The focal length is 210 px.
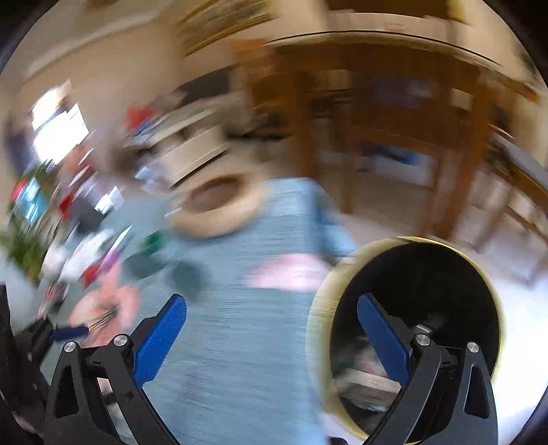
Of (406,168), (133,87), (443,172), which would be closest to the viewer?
(443,172)

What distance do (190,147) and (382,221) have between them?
1375mm

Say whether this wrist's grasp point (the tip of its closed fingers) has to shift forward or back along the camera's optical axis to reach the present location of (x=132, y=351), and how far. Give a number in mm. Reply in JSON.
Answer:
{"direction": "back", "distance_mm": 70}

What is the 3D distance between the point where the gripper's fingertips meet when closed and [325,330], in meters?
0.077

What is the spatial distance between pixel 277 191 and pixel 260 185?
4.0cm

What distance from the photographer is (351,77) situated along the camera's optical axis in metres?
0.503

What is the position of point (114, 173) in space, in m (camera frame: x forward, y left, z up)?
(2.488, 2.416, 0.967)

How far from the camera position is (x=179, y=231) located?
10.88 inches

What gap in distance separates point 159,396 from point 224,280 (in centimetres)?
13.7

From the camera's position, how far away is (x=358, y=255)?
0.759 feet

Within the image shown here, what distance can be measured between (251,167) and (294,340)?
1.350m

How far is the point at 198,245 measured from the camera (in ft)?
0.816

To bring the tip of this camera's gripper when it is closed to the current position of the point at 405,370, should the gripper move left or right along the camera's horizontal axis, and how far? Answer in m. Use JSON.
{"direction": "right", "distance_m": 0.048}

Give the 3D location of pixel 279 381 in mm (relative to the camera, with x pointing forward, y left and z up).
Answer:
(130, -7, -109)

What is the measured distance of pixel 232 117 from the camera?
167.0 centimetres

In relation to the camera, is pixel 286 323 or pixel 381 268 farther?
pixel 381 268

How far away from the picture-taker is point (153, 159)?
1358mm

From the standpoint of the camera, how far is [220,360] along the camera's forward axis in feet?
0.484

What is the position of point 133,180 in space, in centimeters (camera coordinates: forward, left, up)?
(188.1, 149.9, 59.5)

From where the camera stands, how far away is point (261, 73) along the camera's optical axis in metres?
1.049

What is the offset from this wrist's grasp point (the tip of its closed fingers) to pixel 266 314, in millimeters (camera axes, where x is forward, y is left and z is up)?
(44, 5, -32)

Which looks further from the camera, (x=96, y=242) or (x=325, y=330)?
(x=96, y=242)

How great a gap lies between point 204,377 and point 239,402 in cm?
3.7

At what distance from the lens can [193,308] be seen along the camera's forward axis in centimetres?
18.8

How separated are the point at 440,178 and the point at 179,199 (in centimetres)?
75.7

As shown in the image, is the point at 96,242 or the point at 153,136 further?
the point at 153,136

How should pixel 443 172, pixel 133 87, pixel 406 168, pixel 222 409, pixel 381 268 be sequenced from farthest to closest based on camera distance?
1. pixel 133 87
2. pixel 406 168
3. pixel 443 172
4. pixel 381 268
5. pixel 222 409
